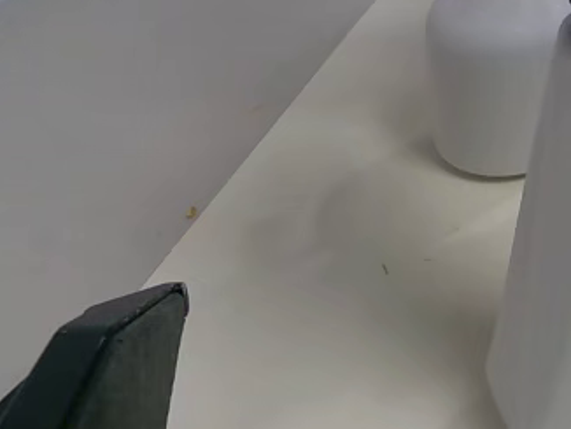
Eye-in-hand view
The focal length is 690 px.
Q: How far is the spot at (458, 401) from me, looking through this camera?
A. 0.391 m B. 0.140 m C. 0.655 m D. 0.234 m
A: D.
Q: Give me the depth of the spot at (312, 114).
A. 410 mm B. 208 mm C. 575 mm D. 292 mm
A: A.
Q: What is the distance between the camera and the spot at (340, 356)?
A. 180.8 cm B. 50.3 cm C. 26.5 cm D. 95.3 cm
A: C.
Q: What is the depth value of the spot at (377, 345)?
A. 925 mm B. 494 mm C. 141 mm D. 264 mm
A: D.
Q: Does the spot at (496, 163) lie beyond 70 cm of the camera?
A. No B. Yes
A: A.
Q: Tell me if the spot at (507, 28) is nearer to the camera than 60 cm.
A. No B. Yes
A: B.
